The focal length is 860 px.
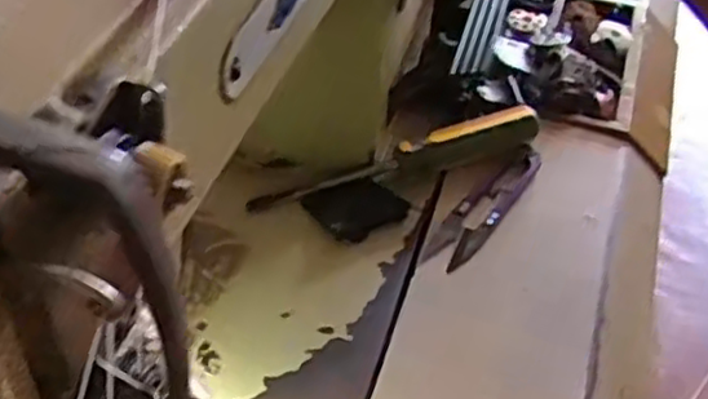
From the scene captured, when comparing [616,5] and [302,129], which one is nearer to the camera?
[302,129]

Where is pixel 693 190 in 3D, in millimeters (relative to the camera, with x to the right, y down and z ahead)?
(681, -17, 1732)

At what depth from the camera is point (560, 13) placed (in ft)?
1.972

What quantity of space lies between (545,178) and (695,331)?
1.095 meters

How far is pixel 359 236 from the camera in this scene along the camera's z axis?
1.480 feet

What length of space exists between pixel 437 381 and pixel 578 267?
0.106 m

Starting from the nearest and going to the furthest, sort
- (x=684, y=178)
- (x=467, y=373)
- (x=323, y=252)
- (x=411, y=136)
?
(x=467, y=373) < (x=323, y=252) < (x=411, y=136) < (x=684, y=178)

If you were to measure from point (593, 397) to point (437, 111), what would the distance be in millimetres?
200

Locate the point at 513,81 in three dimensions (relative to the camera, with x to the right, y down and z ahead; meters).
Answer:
(0.097, -0.071, 0.529)

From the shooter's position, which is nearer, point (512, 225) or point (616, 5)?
point (512, 225)

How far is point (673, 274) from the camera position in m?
1.523

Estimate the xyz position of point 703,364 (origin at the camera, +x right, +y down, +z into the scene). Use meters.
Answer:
(0.571, 0.270, 1.392)

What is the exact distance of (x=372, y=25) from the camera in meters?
0.446

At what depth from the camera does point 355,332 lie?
40.6 cm

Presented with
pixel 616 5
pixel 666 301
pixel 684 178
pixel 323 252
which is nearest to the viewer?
pixel 323 252

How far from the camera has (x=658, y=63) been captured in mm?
571

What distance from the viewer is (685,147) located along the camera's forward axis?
6.031ft

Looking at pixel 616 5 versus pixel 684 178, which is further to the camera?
pixel 684 178

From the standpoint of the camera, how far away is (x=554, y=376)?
1.305 ft

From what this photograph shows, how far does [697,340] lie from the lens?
1.429 metres

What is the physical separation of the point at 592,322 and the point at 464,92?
0.164 meters

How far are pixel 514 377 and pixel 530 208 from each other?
0.110 metres

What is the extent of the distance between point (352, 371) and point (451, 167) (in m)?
0.145
